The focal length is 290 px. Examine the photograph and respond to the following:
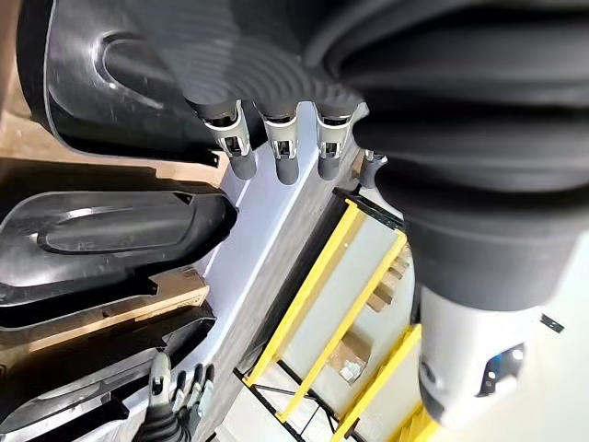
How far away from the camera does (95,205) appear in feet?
1.065

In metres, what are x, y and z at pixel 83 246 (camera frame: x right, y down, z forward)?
(-0.258, 0.010, 0.343)

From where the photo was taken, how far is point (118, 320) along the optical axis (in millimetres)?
422

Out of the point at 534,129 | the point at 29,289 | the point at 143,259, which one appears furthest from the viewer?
the point at 143,259

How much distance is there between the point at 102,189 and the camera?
12.51 inches

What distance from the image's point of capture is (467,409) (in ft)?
0.237

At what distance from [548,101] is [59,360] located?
508mm

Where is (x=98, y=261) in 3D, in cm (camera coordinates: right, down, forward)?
(-25.9, 3.1, 37.1)

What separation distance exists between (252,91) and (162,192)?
1.096 feet

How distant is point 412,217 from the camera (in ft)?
0.209

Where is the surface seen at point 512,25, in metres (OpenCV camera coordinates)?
(0.029, -0.029, 0.039)

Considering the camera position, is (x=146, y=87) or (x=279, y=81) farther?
(x=146, y=87)

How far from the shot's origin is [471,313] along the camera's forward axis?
6.3 cm

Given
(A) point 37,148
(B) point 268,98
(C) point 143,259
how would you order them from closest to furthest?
(B) point 268,98 → (A) point 37,148 → (C) point 143,259

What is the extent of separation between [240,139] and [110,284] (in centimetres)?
36.6

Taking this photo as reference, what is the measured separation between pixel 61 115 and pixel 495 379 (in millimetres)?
361

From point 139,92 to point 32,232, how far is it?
0.179m

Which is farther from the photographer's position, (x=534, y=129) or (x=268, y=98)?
(x=268, y=98)

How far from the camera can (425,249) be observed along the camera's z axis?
0.064m

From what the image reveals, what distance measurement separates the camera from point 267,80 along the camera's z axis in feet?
0.281

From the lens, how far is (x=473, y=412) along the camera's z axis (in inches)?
2.87

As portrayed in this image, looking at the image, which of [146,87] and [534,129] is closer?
[534,129]

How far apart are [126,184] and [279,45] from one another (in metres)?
0.342
